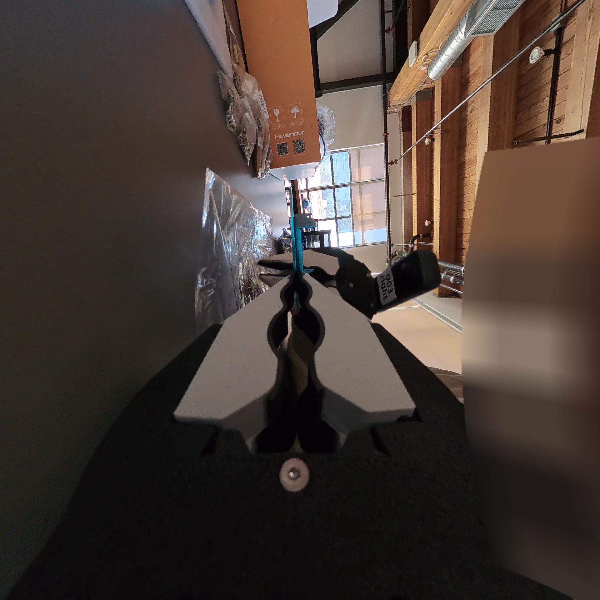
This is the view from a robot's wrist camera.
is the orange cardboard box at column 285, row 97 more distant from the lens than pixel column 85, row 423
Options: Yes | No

Yes

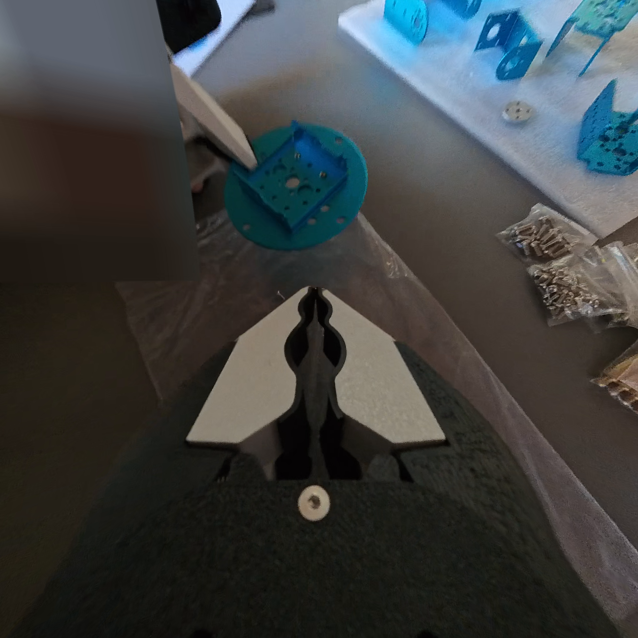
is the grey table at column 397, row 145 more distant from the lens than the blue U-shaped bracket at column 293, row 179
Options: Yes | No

Yes

